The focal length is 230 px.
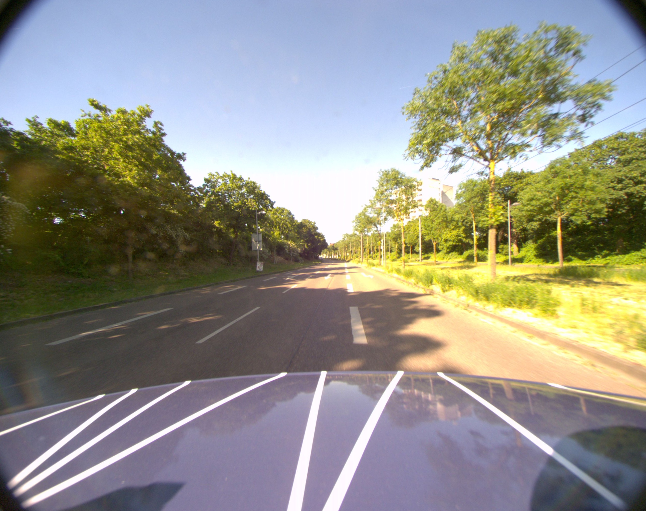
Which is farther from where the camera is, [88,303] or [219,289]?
[219,289]

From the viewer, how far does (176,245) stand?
18.3m

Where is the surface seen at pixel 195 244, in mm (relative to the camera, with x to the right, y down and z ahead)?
(-10781, -1155, 19010)

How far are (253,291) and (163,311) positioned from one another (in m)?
4.52

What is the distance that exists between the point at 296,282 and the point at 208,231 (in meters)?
11.7

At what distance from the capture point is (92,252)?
11.3m

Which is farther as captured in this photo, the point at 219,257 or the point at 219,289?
the point at 219,257

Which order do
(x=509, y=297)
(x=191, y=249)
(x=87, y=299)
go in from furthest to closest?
(x=191, y=249)
(x=87, y=299)
(x=509, y=297)

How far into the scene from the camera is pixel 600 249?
2499cm

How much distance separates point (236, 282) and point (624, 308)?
58.8 feet

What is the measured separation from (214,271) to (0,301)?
1175 cm

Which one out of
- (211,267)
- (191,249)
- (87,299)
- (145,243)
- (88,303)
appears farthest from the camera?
(191,249)

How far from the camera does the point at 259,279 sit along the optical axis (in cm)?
1816

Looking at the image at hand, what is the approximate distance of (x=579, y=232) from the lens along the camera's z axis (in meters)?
31.6

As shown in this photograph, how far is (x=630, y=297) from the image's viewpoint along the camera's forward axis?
7.23m

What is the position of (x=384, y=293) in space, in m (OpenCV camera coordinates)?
(2.65, 1.56, 9.92)

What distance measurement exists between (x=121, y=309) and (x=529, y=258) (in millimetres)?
41621

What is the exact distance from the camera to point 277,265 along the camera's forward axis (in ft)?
104

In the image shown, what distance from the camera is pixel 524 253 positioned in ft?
112

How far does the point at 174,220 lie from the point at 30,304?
767 centimetres

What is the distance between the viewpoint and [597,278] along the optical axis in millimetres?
11174

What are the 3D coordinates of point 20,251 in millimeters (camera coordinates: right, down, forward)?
(-14961, -323, 11158)

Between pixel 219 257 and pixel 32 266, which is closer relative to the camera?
pixel 32 266
